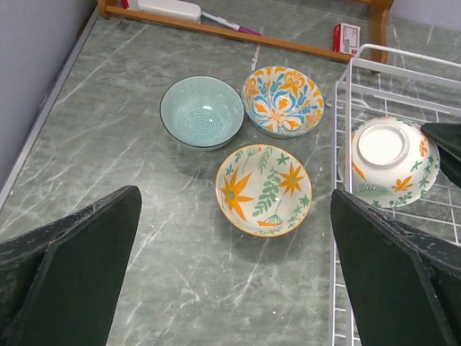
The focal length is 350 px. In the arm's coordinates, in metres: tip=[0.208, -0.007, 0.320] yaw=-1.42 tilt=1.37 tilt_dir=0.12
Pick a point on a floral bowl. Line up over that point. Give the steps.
Floral bowl: pixel (283, 100)
Spot straight below the gripper: (200, 287)
Error right in the image ≈ 0.113 m
Error up in the image ≈ 0.276 m
Image right, in the arm's axes = (cos(yaw), sin(yaw)) = (cos(-1.42), sin(-1.42)) = (0.150, -0.989)
Image up, in the arm's axes = (-sin(yaw), cos(yaw)) = (0.989, 0.150)
Move = error right · image right + error up · image up = 0.113 · (0.150, -0.989) + 0.276 · (0.989, 0.150) = (0.290, -0.070) m
Target = tip + move = (0.208, -0.007) + (0.290, -0.070) = (0.498, -0.077) m
Distance to move = √(0.290² + (-0.070)²) = 0.298 m
Lined up before the move (within 0.02 m)? 0.298 ≥ 0.02, so no
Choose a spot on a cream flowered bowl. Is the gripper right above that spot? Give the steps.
Cream flowered bowl: pixel (262, 185)
Spot straight below the gripper: (200, 287)
Error right in the image ≈ 0.077 m
Error up in the image ≈ 0.131 m
Image right, in the arm's axes = (cos(yaw), sin(yaw)) = (cos(-1.42), sin(-1.42)) = (0.150, -0.989)
Image up, in the arm's axes = (-sin(yaw), cos(yaw)) = (0.989, 0.150)
Move = error right · image right + error up · image up = 0.077 · (0.150, -0.989) + 0.131 · (0.989, 0.150) = (0.141, -0.057) m
Target = tip + move = (0.208, -0.007) + (0.141, -0.057) = (0.349, -0.064) m
Distance to move = √(0.141² + (-0.057)²) = 0.152 m
Lined up (within 0.02 m)? 0.152 ≥ 0.02, so no
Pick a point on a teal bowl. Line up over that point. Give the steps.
Teal bowl: pixel (200, 107)
Spot straight below the gripper: (200, 287)
Error right in the image ≈ -0.015 m
Error up in the image ≈ 0.236 m
Image right, in the arm's axes = (cos(yaw), sin(yaw)) = (cos(-1.42), sin(-1.42)) = (0.150, -0.989)
Image up, in the arm's axes = (-sin(yaw), cos(yaw)) = (0.989, 0.150)
Move = error right · image right + error up · image up = -0.015 · (0.150, -0.989) + 0.236 · (0.989, 0.150) = (0.231, 0.050) m
Target = tip + move = (0.208, -0.007) + (0.231, 0.050) = (0.439, 0.043) m
Distance to move = √(0.231² + 0.050²) = 0.236 m
Lined up before the move (within 0.02 m)? 0.236 ≥ 0.02, so no
